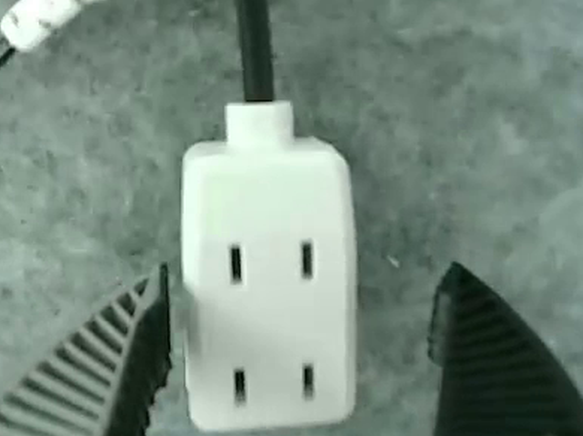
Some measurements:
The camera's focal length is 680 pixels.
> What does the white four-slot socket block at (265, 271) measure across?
Roughly 3.1 centimeters.
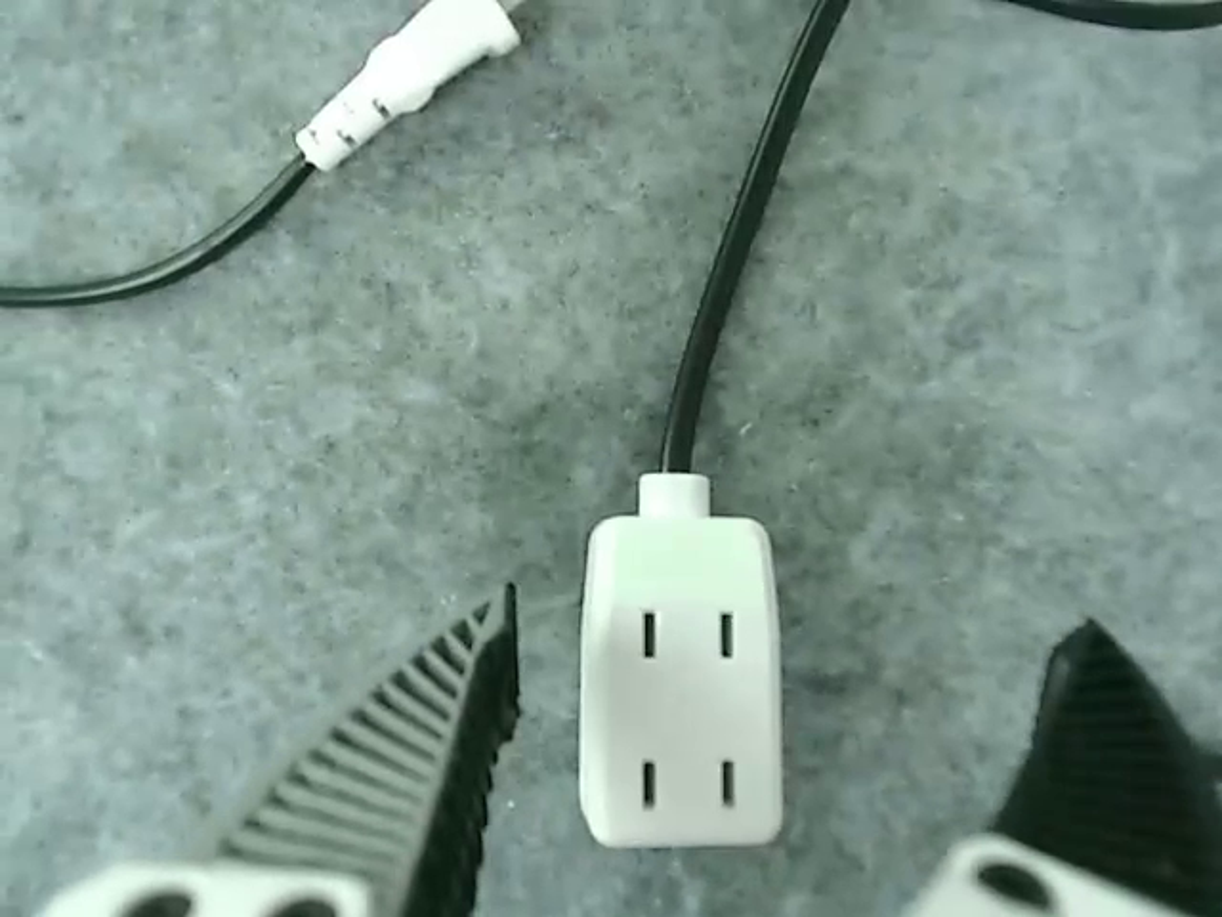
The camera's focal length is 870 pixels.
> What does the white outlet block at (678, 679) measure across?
Roughly 2.8 centimeters.
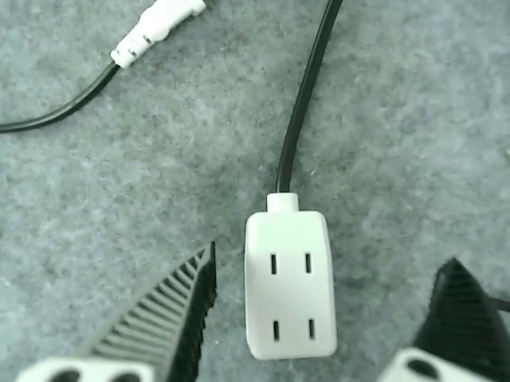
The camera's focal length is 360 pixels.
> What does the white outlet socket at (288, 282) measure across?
Roughly 2.7 centimeters.
